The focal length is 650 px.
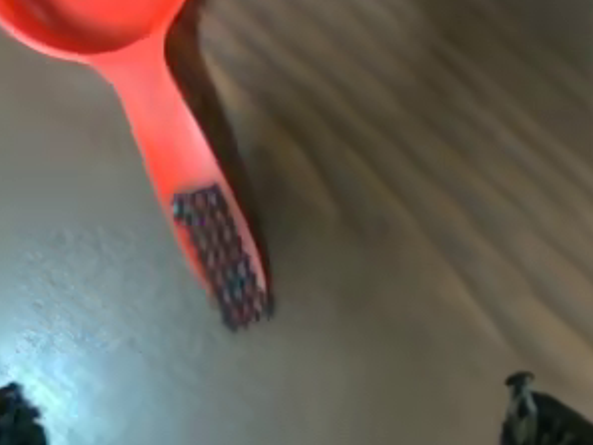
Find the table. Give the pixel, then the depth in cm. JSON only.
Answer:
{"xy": [80, 412], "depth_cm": 21.0}

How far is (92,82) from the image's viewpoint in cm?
21.0

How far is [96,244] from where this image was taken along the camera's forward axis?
21.0 centimetres

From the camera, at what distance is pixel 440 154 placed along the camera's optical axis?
0.224 meters

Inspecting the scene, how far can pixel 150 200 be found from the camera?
0.695 ft

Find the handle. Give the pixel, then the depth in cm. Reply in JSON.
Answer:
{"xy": [174, 144], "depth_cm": 19.3}

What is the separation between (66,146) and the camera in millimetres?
209

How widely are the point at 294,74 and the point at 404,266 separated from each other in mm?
75

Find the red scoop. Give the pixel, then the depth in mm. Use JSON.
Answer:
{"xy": [146, 78], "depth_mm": 187}

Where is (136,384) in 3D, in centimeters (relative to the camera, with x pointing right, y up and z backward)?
(-5.2, -5.3, -21.2)

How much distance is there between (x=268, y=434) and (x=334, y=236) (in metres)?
0.069

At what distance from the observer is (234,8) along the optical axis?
0.705ft

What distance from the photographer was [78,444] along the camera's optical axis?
8.25 inches

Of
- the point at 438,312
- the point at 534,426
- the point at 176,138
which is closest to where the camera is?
the point at 534,426

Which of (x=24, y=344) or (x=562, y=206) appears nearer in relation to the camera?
(x=24, y=344)

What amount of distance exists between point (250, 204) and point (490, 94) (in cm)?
9.1

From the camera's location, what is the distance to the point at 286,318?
0.714 ft

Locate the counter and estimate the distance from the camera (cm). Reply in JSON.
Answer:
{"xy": [532, 80], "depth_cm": 22.7}

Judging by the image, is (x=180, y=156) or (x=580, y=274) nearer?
(x=180, y=156)

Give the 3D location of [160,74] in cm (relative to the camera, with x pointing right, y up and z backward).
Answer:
(-4.0, 4.3, -18.7)
